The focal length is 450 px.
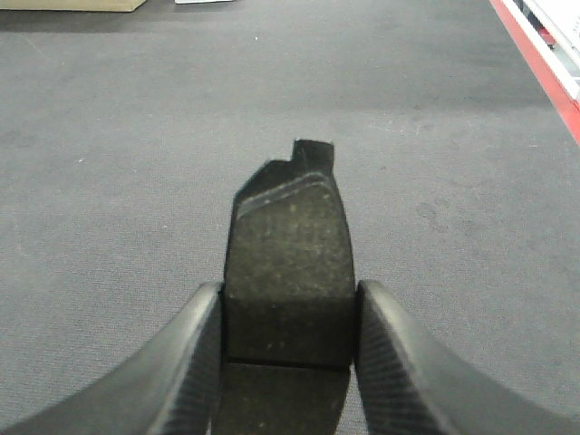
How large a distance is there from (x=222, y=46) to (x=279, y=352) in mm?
779

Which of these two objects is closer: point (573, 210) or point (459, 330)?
point (459, 330)

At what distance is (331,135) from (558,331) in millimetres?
334

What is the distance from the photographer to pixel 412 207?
469 mm

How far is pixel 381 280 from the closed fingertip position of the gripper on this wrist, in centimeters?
29.4

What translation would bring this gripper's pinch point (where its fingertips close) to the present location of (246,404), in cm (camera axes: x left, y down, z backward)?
(1.2, 2.4, 0.0)

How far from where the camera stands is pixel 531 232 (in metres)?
0.434

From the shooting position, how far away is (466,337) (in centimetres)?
35.4

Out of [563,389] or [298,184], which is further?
[563,389]

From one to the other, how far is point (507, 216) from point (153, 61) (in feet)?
2.016

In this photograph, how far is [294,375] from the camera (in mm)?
119

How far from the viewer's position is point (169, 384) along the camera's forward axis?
0.235 feet

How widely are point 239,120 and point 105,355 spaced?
1.175 feet

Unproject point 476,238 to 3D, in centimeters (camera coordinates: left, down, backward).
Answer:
(-18.0, 3.4, -43.1)

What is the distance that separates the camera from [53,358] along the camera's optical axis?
0.360 meters

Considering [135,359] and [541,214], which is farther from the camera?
[541,214]

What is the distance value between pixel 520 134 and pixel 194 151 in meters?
0.407

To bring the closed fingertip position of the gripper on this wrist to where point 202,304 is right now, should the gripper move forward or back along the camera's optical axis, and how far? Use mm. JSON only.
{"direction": "back", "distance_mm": 20}

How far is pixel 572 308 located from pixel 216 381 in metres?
0.365

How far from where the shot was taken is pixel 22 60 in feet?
2.656

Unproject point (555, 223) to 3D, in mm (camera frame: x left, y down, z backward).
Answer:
(-261, 20, -441)

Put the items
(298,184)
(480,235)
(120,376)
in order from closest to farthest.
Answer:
(120,376) < (298,184) < (480,235)

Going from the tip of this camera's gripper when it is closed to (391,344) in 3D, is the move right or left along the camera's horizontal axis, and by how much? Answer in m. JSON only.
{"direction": "right", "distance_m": 0.020}

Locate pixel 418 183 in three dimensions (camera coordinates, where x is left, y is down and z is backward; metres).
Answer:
(-0.144, -0.022, -0.499)

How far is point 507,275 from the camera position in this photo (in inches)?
15.65

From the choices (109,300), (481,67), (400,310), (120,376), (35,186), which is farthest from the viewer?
(481,67)

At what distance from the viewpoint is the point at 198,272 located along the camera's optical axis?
0.418 m
